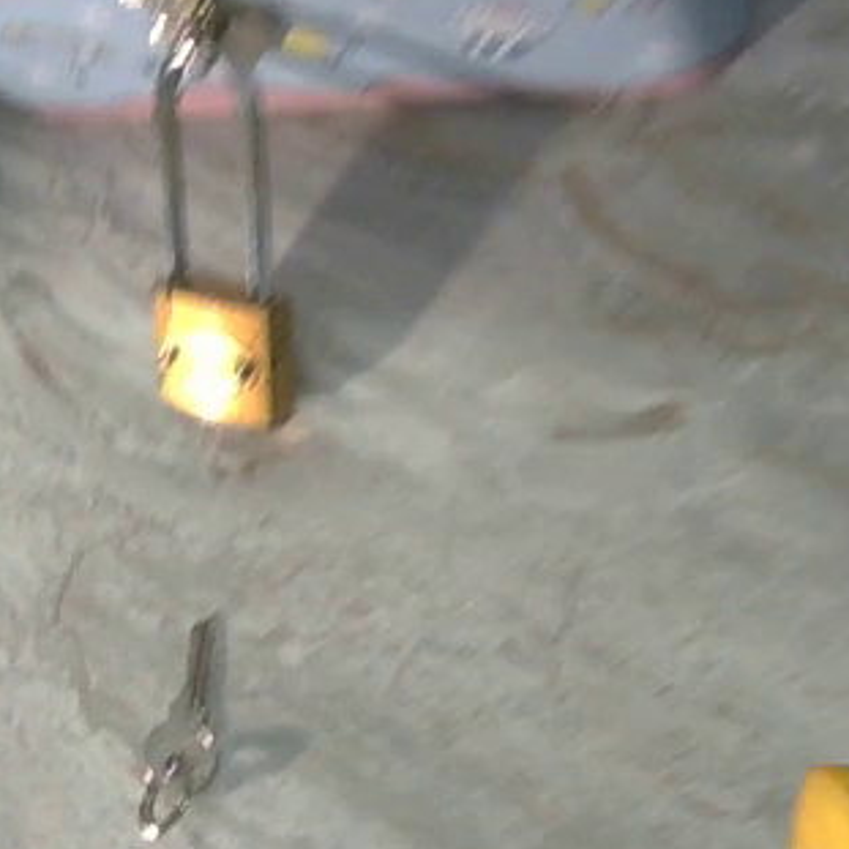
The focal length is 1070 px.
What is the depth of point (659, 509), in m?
0.186
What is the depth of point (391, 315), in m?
0.213
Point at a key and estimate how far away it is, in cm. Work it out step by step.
Location: (184, 743)
Endpoints: (175, 822), (192, 629)
Apparent size = sqrt((192 - 175)**2 + (822 - 629)**2) = 194 px
Real size ~ 3.9 cm
Depth = focal length * real size / apparent size = 1070 * 3.9 / 194 = 21.5 cm
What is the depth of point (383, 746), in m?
0.202
